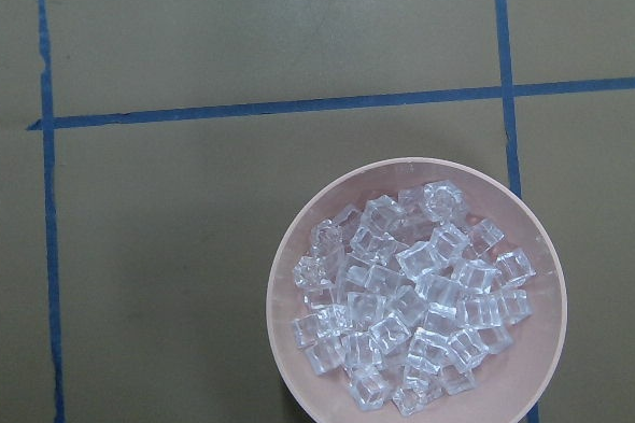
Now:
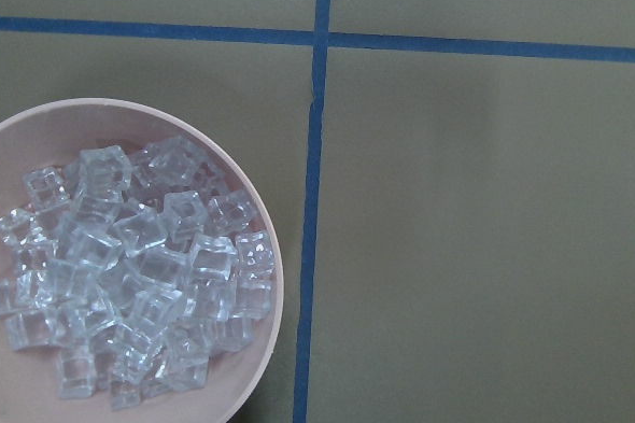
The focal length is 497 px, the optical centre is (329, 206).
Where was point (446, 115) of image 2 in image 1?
[617, 139]
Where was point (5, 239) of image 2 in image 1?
[299, 282]
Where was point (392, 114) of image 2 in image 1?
[574, 144]
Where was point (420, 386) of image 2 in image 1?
[632, 367]
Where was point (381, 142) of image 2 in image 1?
[569, 167]
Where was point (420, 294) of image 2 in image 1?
[620, 288]
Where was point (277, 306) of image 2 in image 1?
[563, 302]
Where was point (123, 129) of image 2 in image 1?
[399, 181]
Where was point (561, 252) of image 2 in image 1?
out of view
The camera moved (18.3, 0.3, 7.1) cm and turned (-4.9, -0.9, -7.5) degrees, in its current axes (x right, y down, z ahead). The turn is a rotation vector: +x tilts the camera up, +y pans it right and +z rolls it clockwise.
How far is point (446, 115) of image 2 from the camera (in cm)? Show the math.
Match in image 1: (617, 139)
Lens distortion: small
With the camera's turn undone = (617, 139) rotated by (4.9, 0.9, 7.5) degrees = (640, 134)
Shift in x = 640 − 446 = 194 px
Pixels from centre = 640 − 329 = 311 px
Depth = (focal length × move right − pixels from centre × move ahead) / shift = (497 × 18.3 − 311 × 7.1) / 194 = (9095.1 − 2208.1) / 194 = 6887 / 194 = 35.5 cm
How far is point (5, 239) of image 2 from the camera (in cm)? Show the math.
Match in image 1: (299, 282)
Lens distortion: small
With the camera's turn undone = (299, 282) rotated by (4.9, 0.9, 7.5) degrees = (300, 235)
Shift in x = 300 − 5 = 295 px
Pixels from centre = 300 − 329 = -29 px
Depth = (focal length × move right − pixels from centre × move ahead) / shift = (497 × 18.3 − (-29) × 7.1) / 295 = (9095.1 − (-205.9)) / 295 = 9301 / 295 = 31.5 cm
